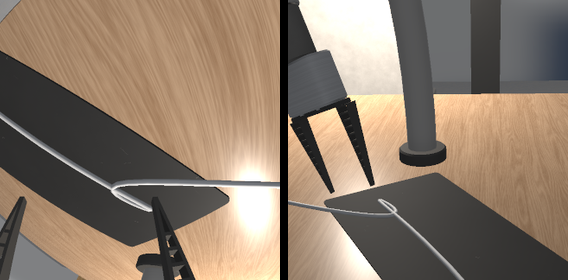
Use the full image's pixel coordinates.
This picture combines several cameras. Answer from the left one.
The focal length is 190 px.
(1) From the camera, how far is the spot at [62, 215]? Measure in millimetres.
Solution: 301 millimetres.
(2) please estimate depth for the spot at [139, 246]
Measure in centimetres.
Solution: 30 centimetres.
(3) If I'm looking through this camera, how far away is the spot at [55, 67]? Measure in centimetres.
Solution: 14 centimetres.
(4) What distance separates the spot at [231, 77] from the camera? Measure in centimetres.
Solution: 12 centimetres.
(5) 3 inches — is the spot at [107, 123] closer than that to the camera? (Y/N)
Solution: N.
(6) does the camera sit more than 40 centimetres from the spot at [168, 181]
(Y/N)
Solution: N.
